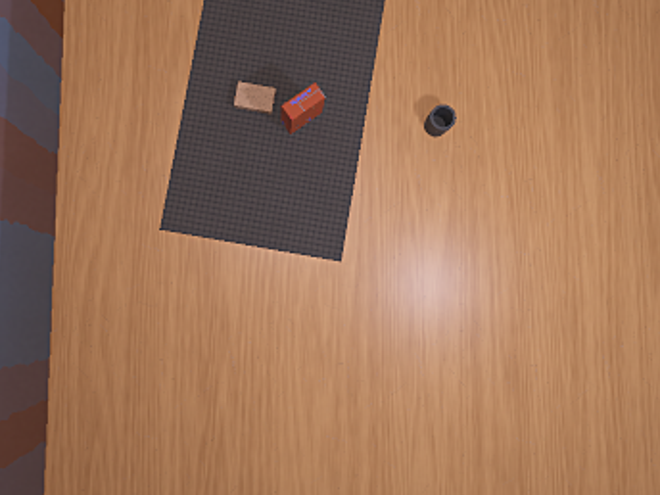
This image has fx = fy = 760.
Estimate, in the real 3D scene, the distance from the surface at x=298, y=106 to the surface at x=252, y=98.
~11 centimetres.
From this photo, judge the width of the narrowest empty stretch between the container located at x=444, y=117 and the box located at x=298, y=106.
~16 centimetres.
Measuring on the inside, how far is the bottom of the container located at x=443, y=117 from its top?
~5 centimetres.
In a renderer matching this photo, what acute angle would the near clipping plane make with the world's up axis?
~84°.
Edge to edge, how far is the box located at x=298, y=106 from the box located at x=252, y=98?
~2 centimetres.
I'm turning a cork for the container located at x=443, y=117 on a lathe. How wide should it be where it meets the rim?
~3 centimetres.
